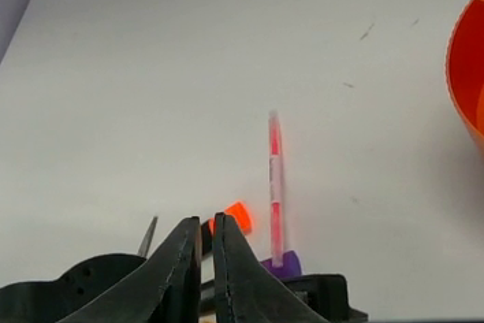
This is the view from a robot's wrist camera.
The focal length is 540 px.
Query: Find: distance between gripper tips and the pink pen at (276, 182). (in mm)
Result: approximately 313 mm
